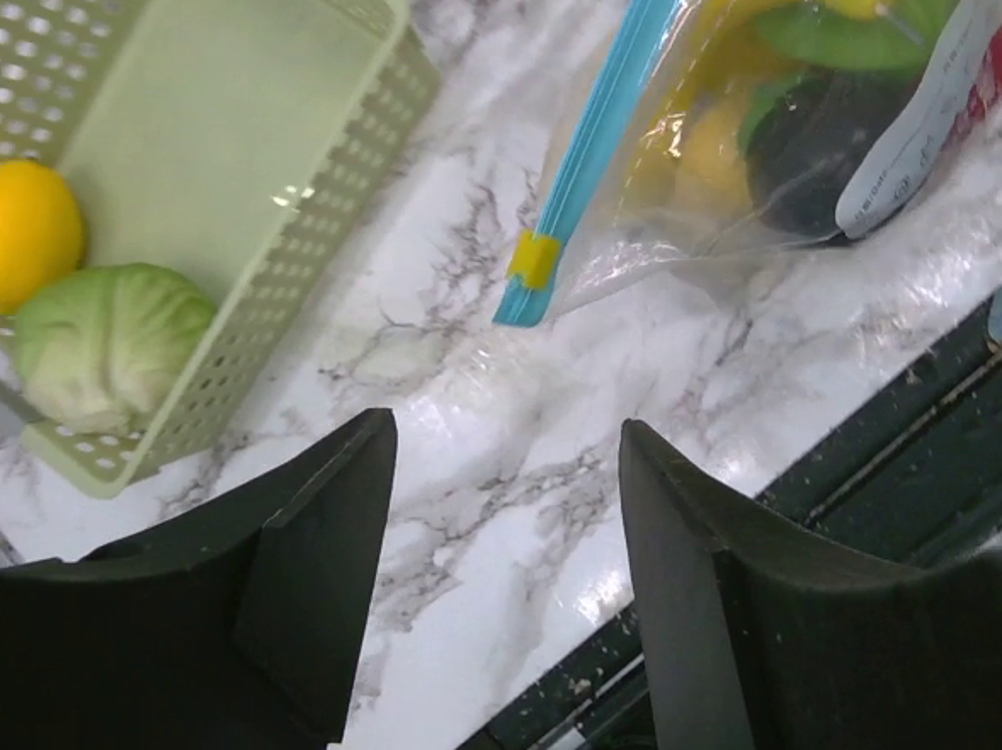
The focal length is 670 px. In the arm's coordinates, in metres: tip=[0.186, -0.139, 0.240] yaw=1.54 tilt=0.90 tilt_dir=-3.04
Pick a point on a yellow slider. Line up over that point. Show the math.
Yellow slider: at (529, 259)
Where the gripper would land: (587, 387)
Error right in the picture ≈ 0.002 m
Error up in the picture ≈ 0.043 m
Picture right, in the arm's axes = (cos(yaw), sin(yaw)) = (cos(1.54), sin(1.54)) = (0.031, 1.000)
Picture up, in the arm's axes = (-sin(yaw), cos(yaw)) = (-1.000, 0.031)
Move = error right × picture right + error up × picture up = 0.002 × (0.031, 1.000) + 0.043 × (-1.000, 0.031) = (-0.043, 0.003) m
Goal = tip + move = (0.186, -0.139) + (-0.043, 0.003) = (0.143, -0.136) m
Length of the move = √((-0.043)² + 0.003²) = 0.043 m
Lined up to begin with (within 0.02 m)? 0.043 ≥ 0.02, so no
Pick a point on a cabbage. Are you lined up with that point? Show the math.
Cabbage: at (109, 344)
Where the gripper would land: (587, 387)
Error right in the picture ≈ -0.230 m
Error up in the picture ≈ 0.025 m
Picture right, in the arm's axes = (cos(yaw), sin(yaw)) = (cos(1.54), sin(1.54)) = (0.031, 1.000)
Picture up, in the arm's axes = (-sin(yaw), cos(yaw)) = (-1.000, 0.031)
Move = error right × picture right + error up × picture up = -0.230 × (0.031, 1.000) + 0.025 × (-1.000, 0.031) = (-0.032, -0.229) m
Goal = tip + move = (0.186, -0.139) + (-0.032, -0.229) = (0.154, -0.368) m
Length of the move = √((-0.032)² + (-0.229)²) = 0.231 m
Lined up (within 0.02 m)? 0.231 ≥ 0.02, so no
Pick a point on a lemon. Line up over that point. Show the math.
Lemon: at (24, 232)
Where the gripper would land: (587, 387)
Error right in the picture ≈ -0.310 m
Error up in the picture ≈ 0.090 m
Picture right, in the arm's axes = (cos(yaw), sin(yaw)) = (cos(1.54), sin(1.54)) = (0.031, 1.000)
Picture up, in the arm's axes = (-sin(yaw), cos(yaw)) = (-1.000, 0.031)
Move = error right × picture right + error up × picture up = -0.310 × (0.031, 1.000) + 0.090 × (-1.000, 0.031) = (-0.100, -0.307) m
Goal = tip + move = (0.186, -0.139) + (-0.100, -0.307) = (0.086, -0.446) m
Length of the move = √((-0.100)² + (-0.307)²) = 0.323 m
Lined up to begin with (within 0.02 m)? 0.323 ≥ 0.02, so no
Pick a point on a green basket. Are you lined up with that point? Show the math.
Green basket: at (239, 123)
Where the gripper would land: (587, 387)
Error right in the picture ≈ -0.211 m
Error up in the picture ≈ 0.161 m
Picture right, in the arm's axes = (cos(yaw), sin(yaw)) = (cos(1.54), sin(1.54)) = (0.031, 1.000)
Picture up, in the arm's axes = (-sin(yaw), cos(yaw)) = (-1.000, 0.031)
Move = error right × picture right + error up × picture up = -0.211 × (0.031, 1.000) + 0.161 × (-1.000, 0.031) = (-0.168, -0.206) m
Goal = tip + move = (0.186, -0.139) + (-0.168, -0.206) = (0.018, -0.345) m
Length of the move = √((-0.168)² + (-0.206)²) = 0.266 m
Lined up (within 0.02 m)? 0.266 ≥ 0.02, so no
